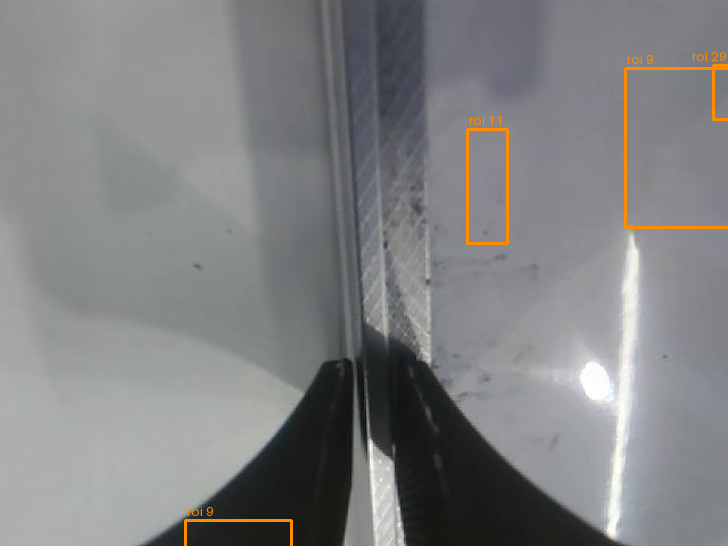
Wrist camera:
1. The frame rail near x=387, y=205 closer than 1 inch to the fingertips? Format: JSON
{"result": false}
